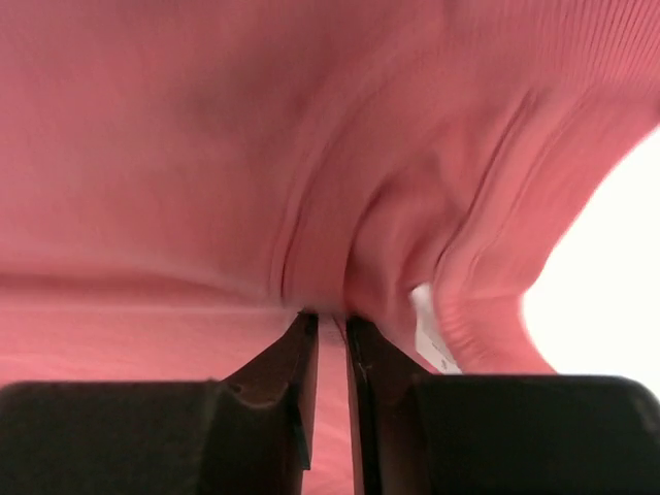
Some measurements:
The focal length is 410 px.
(1) What is the distance between the point at x=308, y=234 and the point at x=256, y=34, measured point to point (meters)?
Solution: 0.054 m
(2) How far does the point at x=300, y=277 lie from the point of view of this shot (meters)?
Solution: 0.128 m
(3) What's the as-the-crow-flies distance from the point at x=288, y=227 to the point at x=599, y=290 (meters)?
Solution: 0.101 m
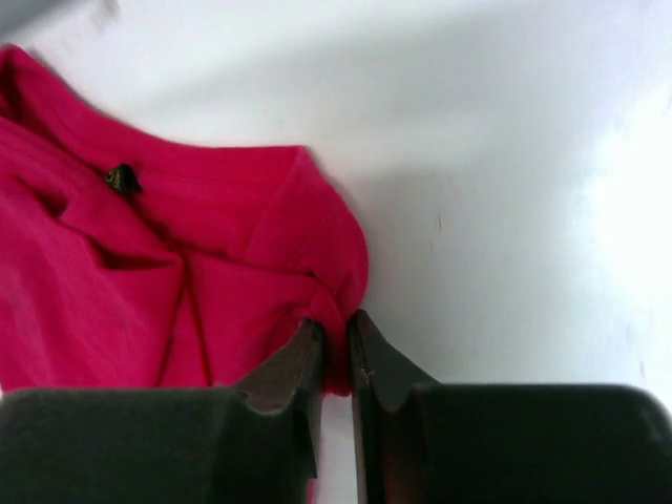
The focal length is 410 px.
(4) What is the distance between the point at x=54, y=193 and the point at x=235, y=64, measured point to point (meters)?
Solution: 0.098 m
(5) How far does the point at x=92, y=360 lie from the point of view of this shot (meters)?
Solution: 0.177 m
(6) What's the as-the-crow-flies distance from the point at x=567, y=38 to the point at x=518, y=224 (meters)?
Solution: 0.054 m
